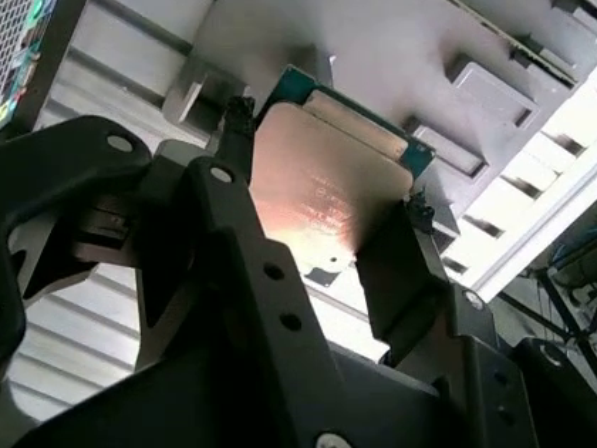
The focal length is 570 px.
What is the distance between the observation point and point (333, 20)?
0.333 m

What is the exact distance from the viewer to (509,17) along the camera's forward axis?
333 mm

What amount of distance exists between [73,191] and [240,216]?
28mm

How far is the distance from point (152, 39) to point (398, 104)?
15.9cm

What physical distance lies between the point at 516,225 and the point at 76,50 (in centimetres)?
32.8

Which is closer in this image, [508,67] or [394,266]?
[394,266]

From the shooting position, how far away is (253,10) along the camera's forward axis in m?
0.329

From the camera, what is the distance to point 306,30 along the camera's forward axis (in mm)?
336

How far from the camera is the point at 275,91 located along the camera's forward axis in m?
0.134

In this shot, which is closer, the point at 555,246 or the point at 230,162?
the point at 230,162

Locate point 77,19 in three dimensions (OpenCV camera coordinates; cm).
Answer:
(-12.8, -11.9, 32.0)

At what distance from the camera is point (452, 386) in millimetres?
92

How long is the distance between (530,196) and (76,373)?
0.410 meters

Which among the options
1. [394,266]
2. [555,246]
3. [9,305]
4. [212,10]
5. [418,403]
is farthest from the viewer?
[555,246]

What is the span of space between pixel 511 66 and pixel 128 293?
32.5cm

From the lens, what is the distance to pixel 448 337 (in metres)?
0.106

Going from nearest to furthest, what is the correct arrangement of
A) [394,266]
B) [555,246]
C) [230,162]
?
[230,162]
[394,266]
[555,246]

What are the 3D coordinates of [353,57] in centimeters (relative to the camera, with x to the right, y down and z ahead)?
(3.3, -10.2, 34.5)

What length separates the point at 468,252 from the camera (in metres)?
0.434

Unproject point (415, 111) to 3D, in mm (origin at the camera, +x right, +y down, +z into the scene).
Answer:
(75, -72, 364)

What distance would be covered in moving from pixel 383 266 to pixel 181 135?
26.3 centimetres

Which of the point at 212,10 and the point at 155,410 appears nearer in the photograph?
the point at 155,410

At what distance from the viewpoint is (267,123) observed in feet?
0.446
